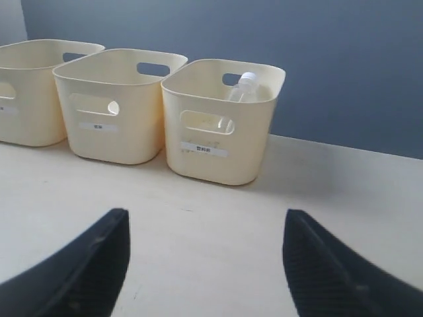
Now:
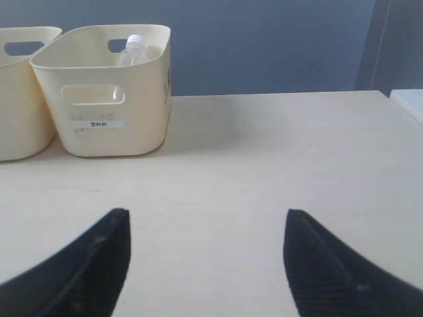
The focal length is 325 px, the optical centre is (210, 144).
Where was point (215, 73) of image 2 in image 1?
[315, 118]
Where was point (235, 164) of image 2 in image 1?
[327, 218]
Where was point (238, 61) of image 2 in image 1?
[343, 111]
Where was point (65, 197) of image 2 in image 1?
[161, 208]
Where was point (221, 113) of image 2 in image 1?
[318, 162]
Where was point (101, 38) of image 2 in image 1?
[218, 71]
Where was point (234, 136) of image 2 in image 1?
[329, 189]
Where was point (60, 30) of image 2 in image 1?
[186, 59]
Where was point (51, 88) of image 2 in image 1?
[173, 110]
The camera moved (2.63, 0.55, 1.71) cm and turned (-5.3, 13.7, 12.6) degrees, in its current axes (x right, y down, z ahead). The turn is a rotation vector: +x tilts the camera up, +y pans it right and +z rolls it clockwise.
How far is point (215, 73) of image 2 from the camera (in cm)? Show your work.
In image 1: (315, 118)
Lens distortion: small
Without the rotation = (315, 118) rotated by (5.3, -13.7, -12.6) degrees = (224, 76)
Shift in x = 224 - 215 = 9 px, too small to triangulate
Depth: about 95.1 cm
